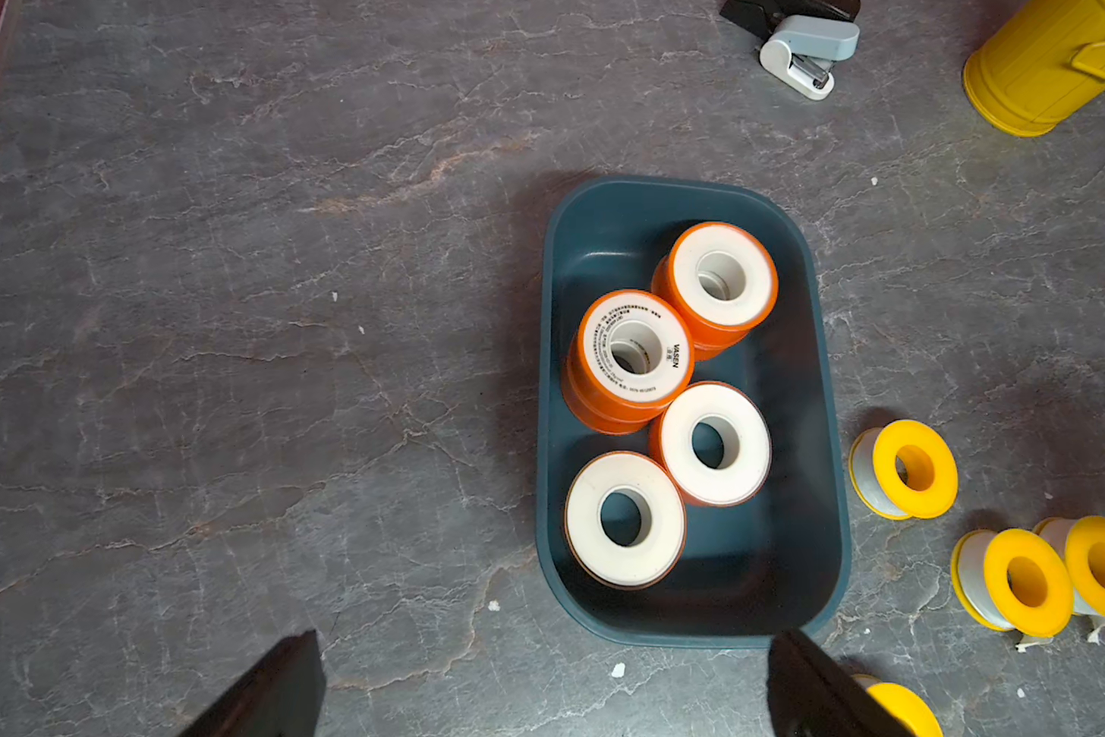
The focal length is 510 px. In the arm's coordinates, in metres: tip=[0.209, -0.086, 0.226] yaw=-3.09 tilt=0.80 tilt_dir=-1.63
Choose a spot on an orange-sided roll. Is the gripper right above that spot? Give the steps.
Orange-sided roll: pixel (716, 278)
Going straight down, the gripper lands at: (500, 584)
Gap right in the picture ≈ 0.135 m
Gap up in the picture ≈ 0.175 m
Picture right, in the arm's axes = (cos(yaw), sin(yaw)) = (cos(-3.09), sin(-3.09)) = (-0.999, -0.052)
Picture up, in the arm's axes = (-sin(yaw), cos(yaw)) = (0.052, -0.999)
Move = gap right × picture right + gap up × picture up = 0.135 × (-0.999, -0.052) + 0.175 × (0.052, -0.999) = (-0.126, -0.182) m
Target = tip + move = (0.209, -0.086) + (-0.126, -0.182) = (0.083, -0.268) m
Length of the move = √((-0.126)² + (-0.182)²) = 0.221 m
Lined up (within 0.02 m)? 0.221 ≥ 0.02, so no
